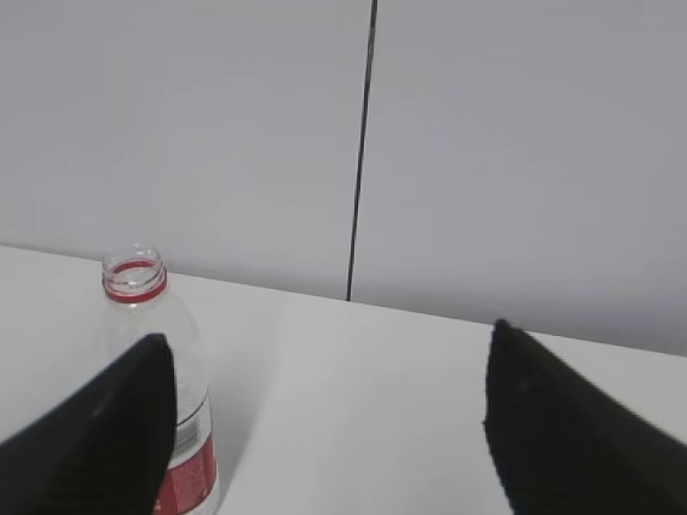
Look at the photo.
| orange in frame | no |
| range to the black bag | not in this picture |
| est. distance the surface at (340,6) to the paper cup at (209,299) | paper cup not found |
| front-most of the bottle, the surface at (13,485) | the surface at (13,485) |
